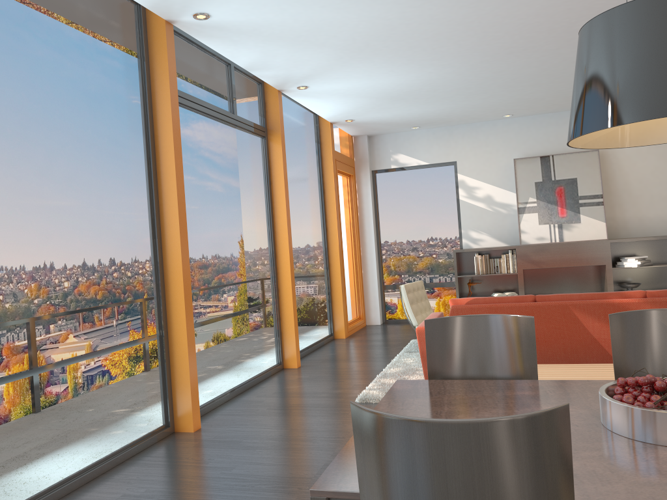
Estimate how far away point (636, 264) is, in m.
8.087
